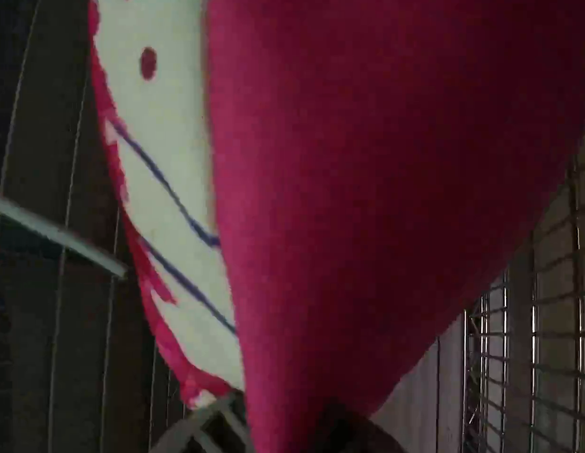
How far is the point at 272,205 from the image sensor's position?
8.6 centimetres

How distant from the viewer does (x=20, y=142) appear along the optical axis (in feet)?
1.09

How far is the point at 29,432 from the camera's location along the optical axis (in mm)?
319

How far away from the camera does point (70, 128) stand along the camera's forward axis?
1.287 ft

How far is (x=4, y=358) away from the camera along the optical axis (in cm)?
30.4

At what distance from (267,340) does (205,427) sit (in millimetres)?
23

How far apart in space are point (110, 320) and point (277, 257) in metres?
0.40

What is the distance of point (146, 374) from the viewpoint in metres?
0.50

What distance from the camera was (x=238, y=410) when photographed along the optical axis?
0.321ft

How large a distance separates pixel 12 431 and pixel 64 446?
0.07 m

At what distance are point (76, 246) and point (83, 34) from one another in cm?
36.8

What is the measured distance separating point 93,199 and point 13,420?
20.8cm

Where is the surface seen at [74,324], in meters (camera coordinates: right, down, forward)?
(-0.191, 0.083, 0.385)

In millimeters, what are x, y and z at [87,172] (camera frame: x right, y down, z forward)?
(-188, -52, 415)

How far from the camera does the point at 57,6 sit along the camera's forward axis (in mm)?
372

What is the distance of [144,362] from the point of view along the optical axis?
0.50 meters

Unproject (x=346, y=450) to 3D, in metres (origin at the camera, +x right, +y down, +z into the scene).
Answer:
(0.011, 0.043, 0.086)
